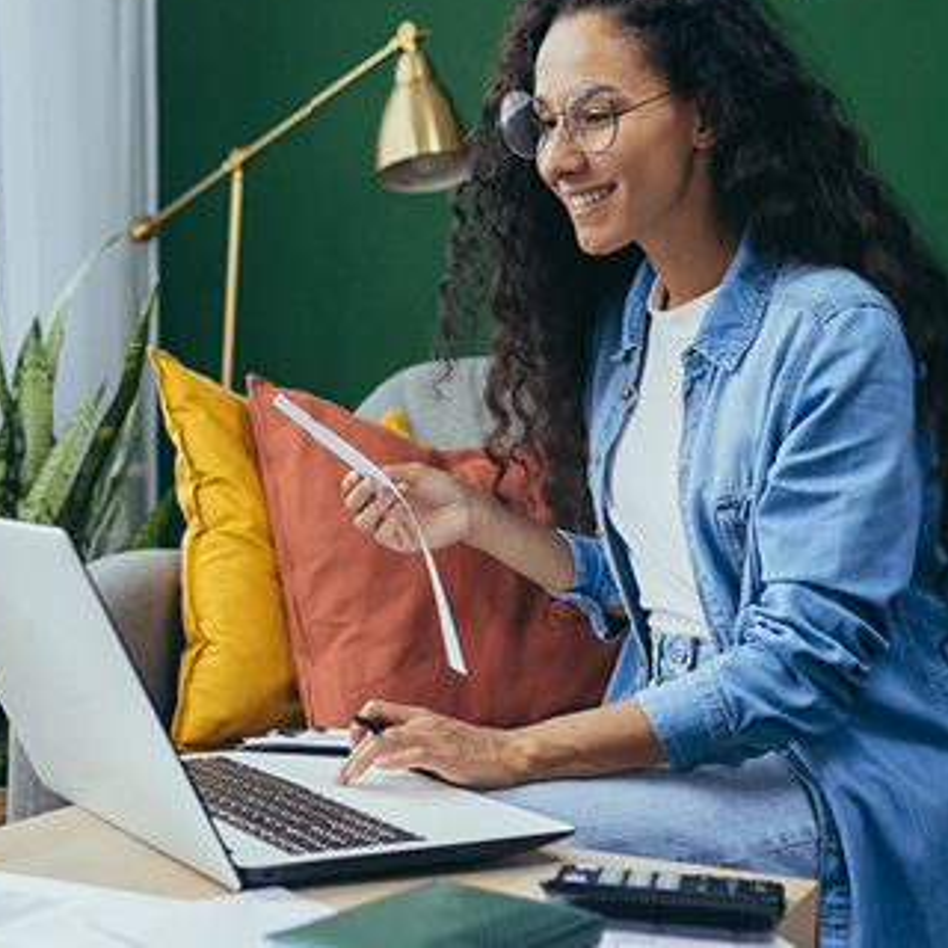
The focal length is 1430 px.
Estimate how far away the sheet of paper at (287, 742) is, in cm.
112.8
